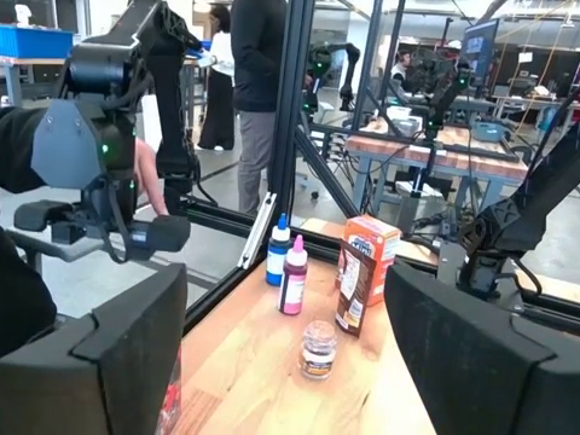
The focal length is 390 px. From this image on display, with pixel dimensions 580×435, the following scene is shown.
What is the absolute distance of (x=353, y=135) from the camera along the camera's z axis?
207.8cm

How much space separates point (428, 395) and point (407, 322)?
0.016m

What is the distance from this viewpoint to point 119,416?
6.3 centimetres

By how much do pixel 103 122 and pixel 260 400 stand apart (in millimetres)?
325

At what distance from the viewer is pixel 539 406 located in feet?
0.201

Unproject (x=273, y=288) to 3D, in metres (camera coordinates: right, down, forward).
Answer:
(-0.028, 0.115, 0.640)

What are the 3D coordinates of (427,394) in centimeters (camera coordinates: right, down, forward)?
(3.0, 3.9, 9.0)

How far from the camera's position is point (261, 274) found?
2.204ft

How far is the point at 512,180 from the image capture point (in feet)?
5.593

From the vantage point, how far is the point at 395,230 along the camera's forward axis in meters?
0.598

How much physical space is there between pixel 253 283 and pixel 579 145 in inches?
18.53

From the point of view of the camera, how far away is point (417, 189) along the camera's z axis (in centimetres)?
321.5

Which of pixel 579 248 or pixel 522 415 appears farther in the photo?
pixel 579 248

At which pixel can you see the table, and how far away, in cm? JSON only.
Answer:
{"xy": [257, 377], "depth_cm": 45.6}

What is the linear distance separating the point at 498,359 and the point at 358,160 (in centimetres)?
197.1

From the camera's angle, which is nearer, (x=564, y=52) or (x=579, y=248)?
(x=579, y=248)

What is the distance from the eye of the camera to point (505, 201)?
617 mm

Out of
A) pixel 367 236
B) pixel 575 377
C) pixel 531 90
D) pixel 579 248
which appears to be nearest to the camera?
pixel 575 377
